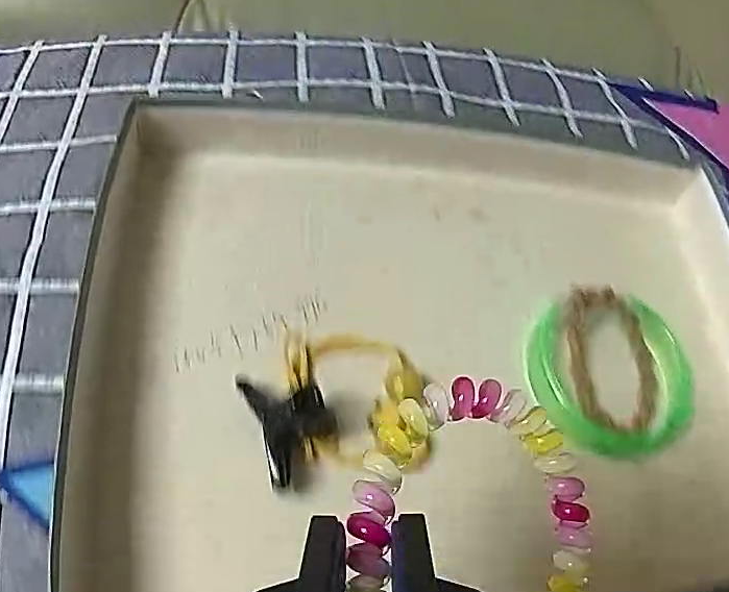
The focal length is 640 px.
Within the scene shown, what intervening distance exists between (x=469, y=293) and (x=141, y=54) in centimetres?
22.5

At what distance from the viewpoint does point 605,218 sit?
12.38 inches

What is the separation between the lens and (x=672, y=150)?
1.193 feet

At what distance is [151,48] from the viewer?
33.4cm

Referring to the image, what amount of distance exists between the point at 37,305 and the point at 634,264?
0.274 metres

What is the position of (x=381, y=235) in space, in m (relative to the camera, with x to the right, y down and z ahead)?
(0.007, -0.027, 0.279)

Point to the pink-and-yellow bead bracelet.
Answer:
(547, 466)

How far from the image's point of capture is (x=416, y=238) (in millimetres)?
281

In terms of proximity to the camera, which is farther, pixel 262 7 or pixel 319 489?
pixel 262 7

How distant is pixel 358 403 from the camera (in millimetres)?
233

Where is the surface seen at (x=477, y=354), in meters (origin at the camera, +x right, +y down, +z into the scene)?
(0.045, 0.023, 0.254)

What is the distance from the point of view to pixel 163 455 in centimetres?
21.0

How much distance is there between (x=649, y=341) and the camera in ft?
0.877

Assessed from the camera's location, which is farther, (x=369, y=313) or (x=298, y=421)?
(x=369, y=313)

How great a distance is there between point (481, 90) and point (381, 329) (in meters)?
0.179

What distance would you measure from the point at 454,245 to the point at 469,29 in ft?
1.207

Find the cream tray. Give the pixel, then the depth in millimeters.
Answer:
(114,242), 236 millimeters

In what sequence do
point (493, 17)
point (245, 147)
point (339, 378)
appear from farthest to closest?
point (493, 17) > point (245, 147) > point (339, 378)

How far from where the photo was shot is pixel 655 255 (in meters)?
0.308
